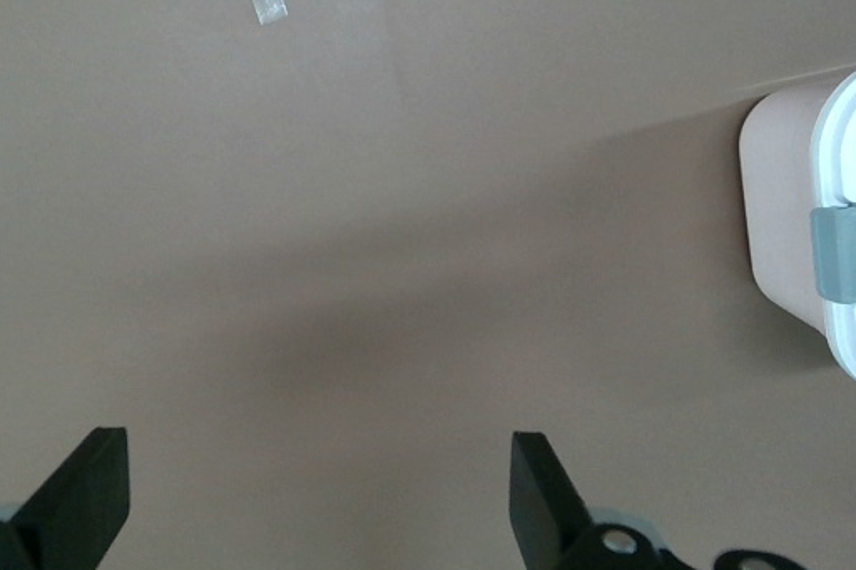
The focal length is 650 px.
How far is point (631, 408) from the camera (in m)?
0.595
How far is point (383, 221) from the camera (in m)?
0.561
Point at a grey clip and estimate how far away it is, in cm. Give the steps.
Pixel: (843, 231)
Endpoints: (842, 207), (851, 303)
Span in pixels = √((851 - 842)² + (303 - 207)²) = 96 px
Physical span ≈ 6.5 cm
Distance from the camera = focal length × physical span / span in pixels = 650 × 6.5 / 96 = 44.0 cm
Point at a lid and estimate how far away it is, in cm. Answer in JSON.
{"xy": [853, 131], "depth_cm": 40.8}
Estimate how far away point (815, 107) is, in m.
0.436
